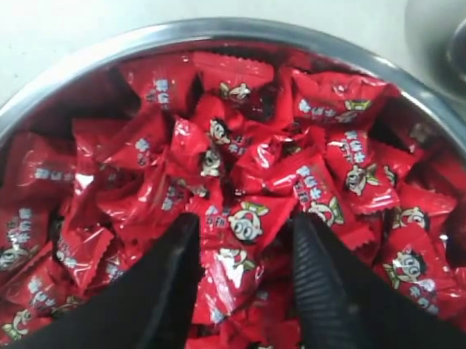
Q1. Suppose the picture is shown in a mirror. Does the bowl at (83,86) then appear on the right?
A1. Yes.

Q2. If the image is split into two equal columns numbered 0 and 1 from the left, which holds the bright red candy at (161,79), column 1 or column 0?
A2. Column 0.

